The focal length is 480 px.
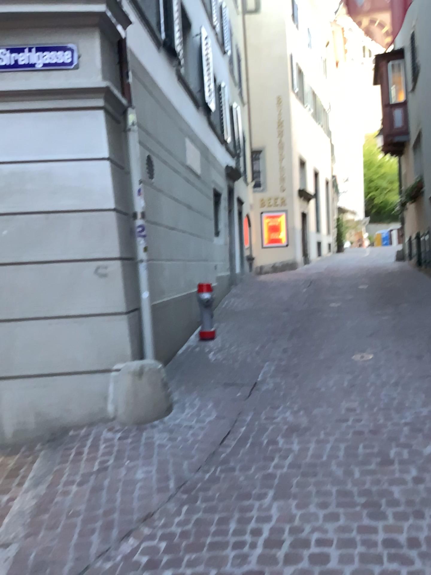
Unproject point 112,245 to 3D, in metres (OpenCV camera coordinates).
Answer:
(-0.85, -0.30, 4.00)

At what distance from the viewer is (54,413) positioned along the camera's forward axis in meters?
3.95

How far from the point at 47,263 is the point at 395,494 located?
118 inches

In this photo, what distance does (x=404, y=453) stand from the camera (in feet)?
9.59

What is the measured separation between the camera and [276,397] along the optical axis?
14.0ft

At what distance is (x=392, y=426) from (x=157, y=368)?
1.84 m

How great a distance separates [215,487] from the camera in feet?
9.33

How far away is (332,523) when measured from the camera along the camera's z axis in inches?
91.8

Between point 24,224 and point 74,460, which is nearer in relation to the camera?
point 74,460

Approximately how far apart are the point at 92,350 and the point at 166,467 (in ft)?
4.14

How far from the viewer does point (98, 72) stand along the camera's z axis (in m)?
4.05

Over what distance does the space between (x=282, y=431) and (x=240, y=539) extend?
4.17 feet

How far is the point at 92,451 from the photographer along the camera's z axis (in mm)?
3492

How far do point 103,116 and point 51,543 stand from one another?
316 centimetres

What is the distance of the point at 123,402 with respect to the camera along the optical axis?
3.78 meters

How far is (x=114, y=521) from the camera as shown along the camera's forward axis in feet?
8.63

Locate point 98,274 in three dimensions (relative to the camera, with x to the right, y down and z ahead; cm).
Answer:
(-96, -6, 399)

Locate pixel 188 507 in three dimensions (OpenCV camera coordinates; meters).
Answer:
(-0.14, 1.25, 2.66)

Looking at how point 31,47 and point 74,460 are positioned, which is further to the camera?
point 31,47

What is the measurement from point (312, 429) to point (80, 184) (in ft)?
8.68
